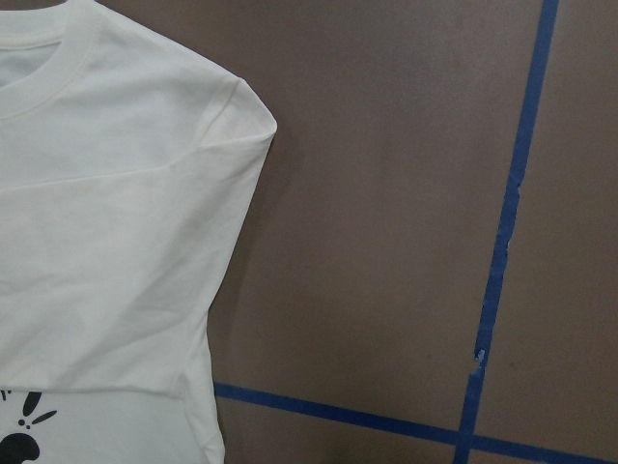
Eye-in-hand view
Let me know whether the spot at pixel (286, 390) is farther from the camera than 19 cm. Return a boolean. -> True
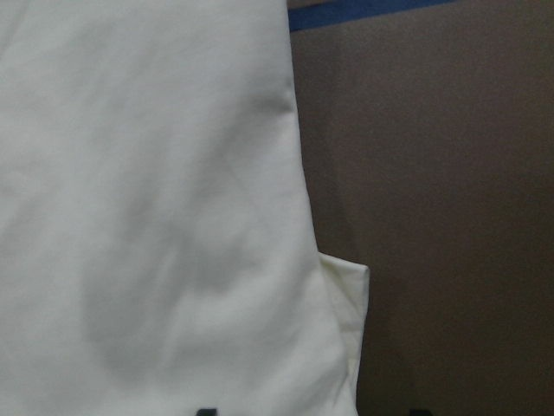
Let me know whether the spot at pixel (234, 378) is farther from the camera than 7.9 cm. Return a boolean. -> True
